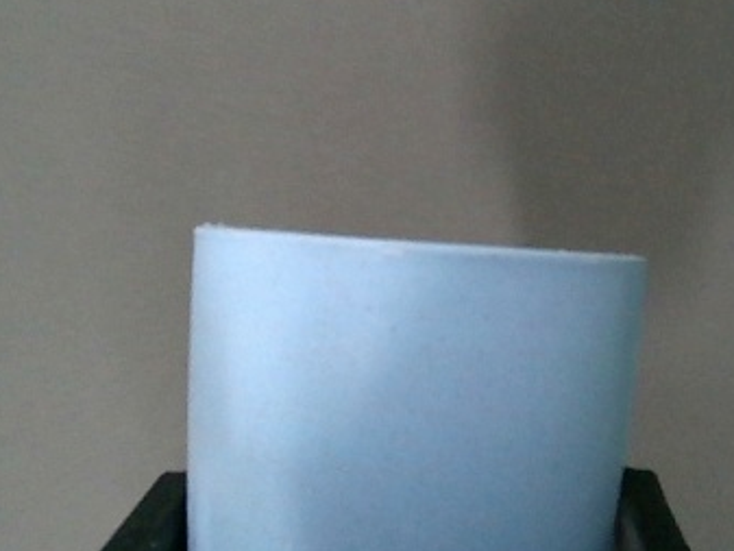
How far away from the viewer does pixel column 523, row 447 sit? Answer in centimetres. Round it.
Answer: 12 cm
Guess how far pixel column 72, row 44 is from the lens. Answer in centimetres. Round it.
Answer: 32 cm
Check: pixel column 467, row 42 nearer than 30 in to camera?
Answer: Yes
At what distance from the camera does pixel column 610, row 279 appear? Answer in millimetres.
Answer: 125 mm
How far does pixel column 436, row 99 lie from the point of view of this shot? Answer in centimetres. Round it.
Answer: 31 cm
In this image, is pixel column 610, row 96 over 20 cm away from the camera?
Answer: Yes
